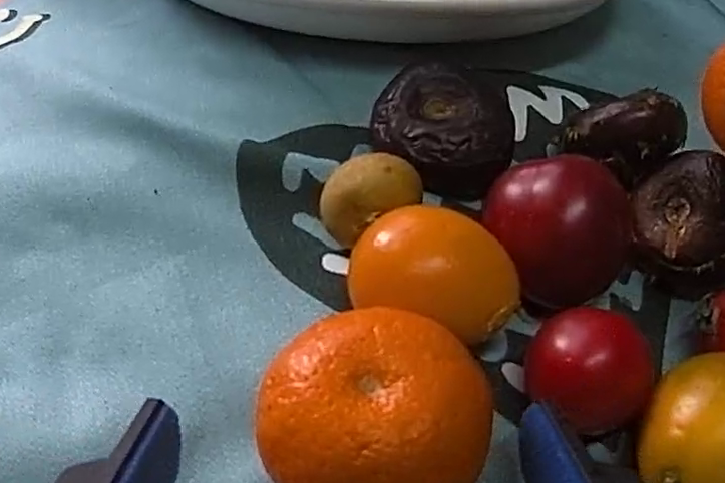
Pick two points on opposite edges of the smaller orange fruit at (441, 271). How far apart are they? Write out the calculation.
True size ≈ 4.0 cm
Opposite edges: (355, 243), (520, 297)
Apparent size = sqrt((520 - 355)^2 + (297 - 243)^2) = 174 px
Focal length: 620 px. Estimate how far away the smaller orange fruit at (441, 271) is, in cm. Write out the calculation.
Distance from the camera = focal length * true size / apparent size = 620 * 4.0 / 174 = 14.3 cm
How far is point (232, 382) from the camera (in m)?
0.143
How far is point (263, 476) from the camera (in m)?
0.129
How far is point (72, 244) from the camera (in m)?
0.168
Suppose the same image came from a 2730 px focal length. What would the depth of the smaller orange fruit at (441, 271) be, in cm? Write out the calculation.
Distance from the camera = focal length * true size / apparent size = 2730 * 4.0 / 174 = 62.8 cm
